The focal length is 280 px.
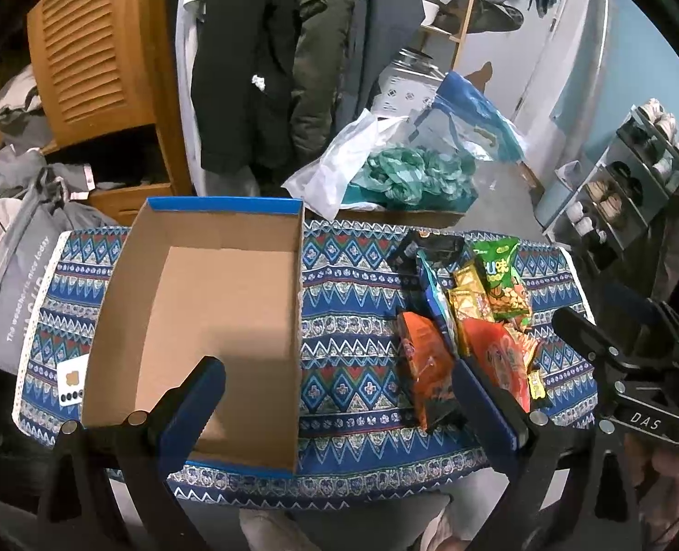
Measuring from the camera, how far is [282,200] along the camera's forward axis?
33.3 centimetres

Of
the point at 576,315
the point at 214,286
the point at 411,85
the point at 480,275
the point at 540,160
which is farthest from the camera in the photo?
the point at 540,160

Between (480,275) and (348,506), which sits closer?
(348,506)

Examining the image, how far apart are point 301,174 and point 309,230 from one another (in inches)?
7.68

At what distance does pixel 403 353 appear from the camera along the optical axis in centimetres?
37.3

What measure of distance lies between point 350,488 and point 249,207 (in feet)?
1.189

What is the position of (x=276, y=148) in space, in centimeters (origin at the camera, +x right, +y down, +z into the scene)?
(-13.6, -27.8, 55.9)

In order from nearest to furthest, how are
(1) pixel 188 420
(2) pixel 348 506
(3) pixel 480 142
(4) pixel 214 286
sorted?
(1) pixel 188 420
(2) pixel 348 506
(4) pixel 214 286
(3) pixel 480 142

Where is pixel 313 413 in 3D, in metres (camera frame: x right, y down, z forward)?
(-0.030, 0.165, 0.306)

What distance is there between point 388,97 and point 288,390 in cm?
74.3

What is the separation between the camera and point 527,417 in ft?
0.210

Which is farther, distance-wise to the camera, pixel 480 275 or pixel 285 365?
pixel 480 275

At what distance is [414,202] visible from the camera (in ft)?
1.714

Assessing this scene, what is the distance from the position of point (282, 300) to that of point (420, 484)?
30.7 centimetres

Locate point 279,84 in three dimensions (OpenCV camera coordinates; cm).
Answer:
(-12.0, -38.6, 46.3)

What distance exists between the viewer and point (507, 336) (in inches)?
13.61

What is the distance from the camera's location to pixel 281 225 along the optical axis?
1.223 feet

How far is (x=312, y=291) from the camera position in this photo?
0.395 meters

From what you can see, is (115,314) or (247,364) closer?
(115,314)

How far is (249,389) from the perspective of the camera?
314mm

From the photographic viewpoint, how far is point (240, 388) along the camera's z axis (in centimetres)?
31.2

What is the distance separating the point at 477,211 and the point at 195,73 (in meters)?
1.218

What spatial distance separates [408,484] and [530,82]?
2.075 m
